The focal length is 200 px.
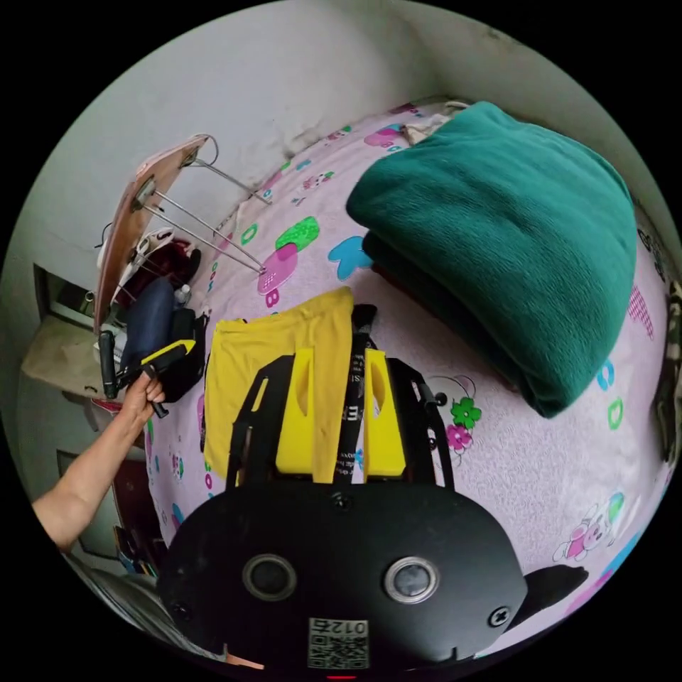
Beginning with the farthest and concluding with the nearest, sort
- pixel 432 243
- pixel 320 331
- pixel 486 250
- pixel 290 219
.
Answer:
pixel 290 219 → pixel 320 331 → pixel 432 243 → pixel 486 250

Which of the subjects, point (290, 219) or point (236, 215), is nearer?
point (290, 219)

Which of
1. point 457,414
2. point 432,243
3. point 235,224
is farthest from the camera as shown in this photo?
point 235,224

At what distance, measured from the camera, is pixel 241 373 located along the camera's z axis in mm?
319

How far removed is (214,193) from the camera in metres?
0.610

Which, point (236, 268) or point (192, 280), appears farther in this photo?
point (192, 280)

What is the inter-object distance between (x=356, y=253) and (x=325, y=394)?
9.00 inches

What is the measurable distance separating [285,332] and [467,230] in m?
0.277

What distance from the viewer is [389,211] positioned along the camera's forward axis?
0.131 metres

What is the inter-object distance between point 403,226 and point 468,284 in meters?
0.064

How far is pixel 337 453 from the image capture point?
0.700 ft

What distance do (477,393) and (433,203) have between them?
0.617ft

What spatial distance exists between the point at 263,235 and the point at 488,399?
60.8 cm

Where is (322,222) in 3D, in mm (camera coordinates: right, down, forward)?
(-42, -266, 375)

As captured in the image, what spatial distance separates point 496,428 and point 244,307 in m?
0.490

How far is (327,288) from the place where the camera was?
1.028 feet

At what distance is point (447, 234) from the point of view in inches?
4.37

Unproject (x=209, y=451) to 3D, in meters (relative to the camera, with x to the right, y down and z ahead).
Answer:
(-0.267, 0.207, 0.314)

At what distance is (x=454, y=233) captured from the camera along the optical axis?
4.25 inches

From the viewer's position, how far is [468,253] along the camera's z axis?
0.347ft

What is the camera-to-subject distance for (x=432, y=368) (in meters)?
0.214

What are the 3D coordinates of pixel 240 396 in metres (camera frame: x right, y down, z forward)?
(-0.173, 0.083, 0.306)

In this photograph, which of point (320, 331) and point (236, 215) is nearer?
point (320, 331)
